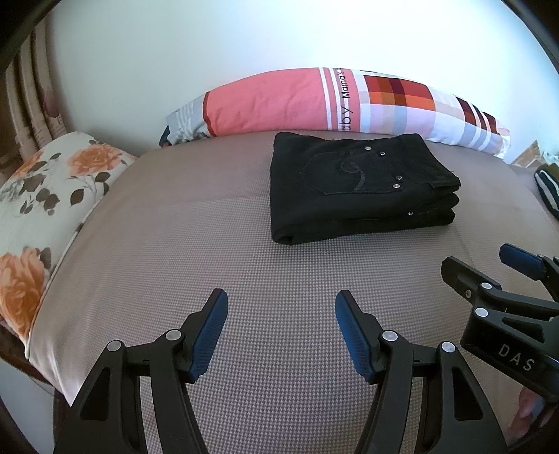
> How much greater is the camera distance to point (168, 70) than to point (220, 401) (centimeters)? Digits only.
27.9
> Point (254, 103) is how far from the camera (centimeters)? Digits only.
42.5
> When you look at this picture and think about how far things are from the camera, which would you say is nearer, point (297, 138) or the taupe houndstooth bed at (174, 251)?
taupe houndstooth bed at (174, 251)
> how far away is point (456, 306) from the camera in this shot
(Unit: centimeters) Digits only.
16.2
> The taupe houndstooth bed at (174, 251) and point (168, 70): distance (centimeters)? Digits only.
55.4
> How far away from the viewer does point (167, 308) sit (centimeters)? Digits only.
20.1
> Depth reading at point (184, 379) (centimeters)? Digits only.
5.8
